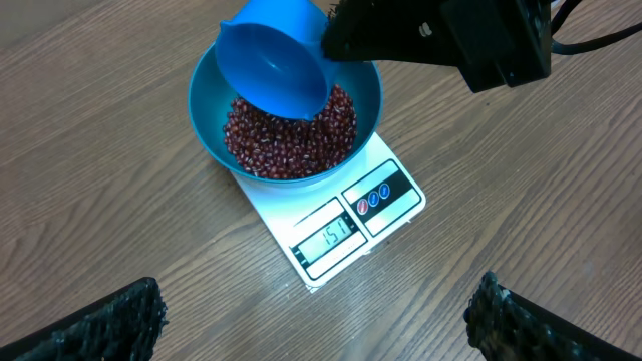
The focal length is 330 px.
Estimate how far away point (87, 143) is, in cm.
36.9
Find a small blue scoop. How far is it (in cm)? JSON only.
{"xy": [277, 70], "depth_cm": 23.9}
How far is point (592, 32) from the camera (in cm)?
44.1
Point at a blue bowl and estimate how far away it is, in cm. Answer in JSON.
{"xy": [213, 94], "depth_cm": 30.7}
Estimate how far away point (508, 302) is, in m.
0.082
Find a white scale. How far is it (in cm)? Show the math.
Position in the image: (331, 217)
Edges: (272, 234), (391, 152)
Size in the image = √((391 - 272)² + (234 - 152)²) = 145 px
Actual size ≈ 15.1 cm
Depth = focal length · actual size / size in the image = 330 · 15.1 / 145 = 34.4 cm
